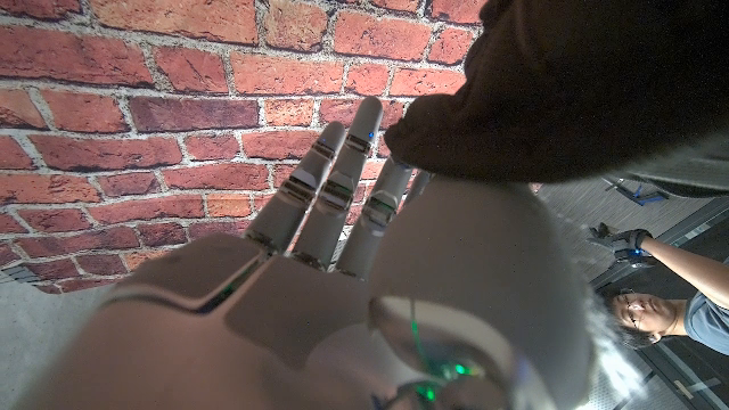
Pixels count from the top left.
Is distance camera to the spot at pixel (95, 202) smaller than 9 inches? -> no
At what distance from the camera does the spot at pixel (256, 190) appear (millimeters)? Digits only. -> 571
